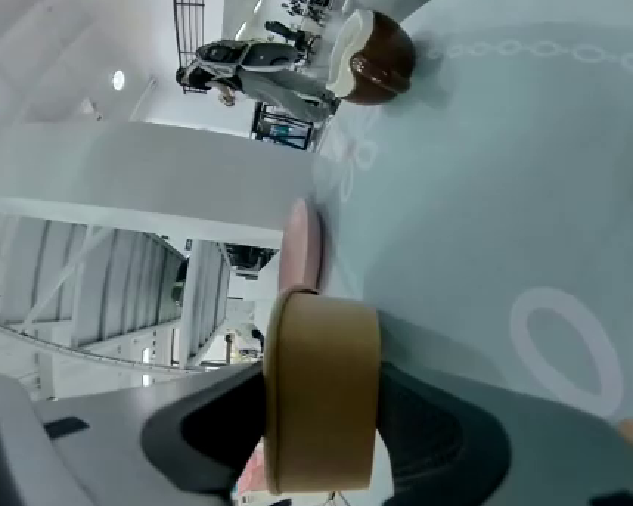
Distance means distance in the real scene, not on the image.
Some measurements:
Say how far pixel (160, 276) is from pixel (359, 373).
about 167.2 cm
Pixel (241, 288) is less than 160 cm from camera, true?
no
Which one is closer up, pixel (160, 276) or pixel (359, 373)?
pixel (359, 373)
Tell which is farther away: pixel (509, 151) or pixel (384, 93).
pixel (384, 93)
Give an estimate of the distance between pixel (183, 292) and pixel (509, 151).
about 145.4 cm
